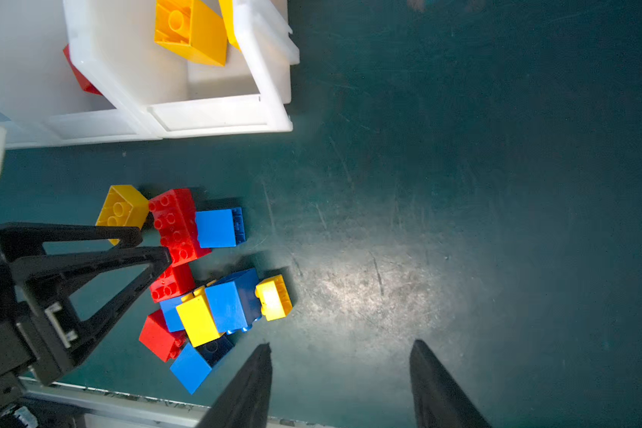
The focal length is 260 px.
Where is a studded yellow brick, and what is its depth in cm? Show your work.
Position in the image: (271, 290)
Endpoints: (261, 302), (288, 293)
Size in the image = √((288 - 261)² + (302 - 293)²) = 28 px
True size ≈ 2.4 cm
Depth = focal length × true size / size in the image = 260 × 2.4 / 28 = 22.3 cm
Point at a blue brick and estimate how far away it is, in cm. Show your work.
Position in the image: (220, 229)
Endpoints: (198, 231), (243, 226)
Size in the image = √((243 - 198)² + (231 - 226)²) = 45 px
True size ≈ 4.2 cm
Depth = focal length × true size / size in the image = 260 × 4.2 / 45 = 24.3 cm
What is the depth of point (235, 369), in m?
0.262
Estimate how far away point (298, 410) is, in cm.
24.9
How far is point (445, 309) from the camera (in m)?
0.205
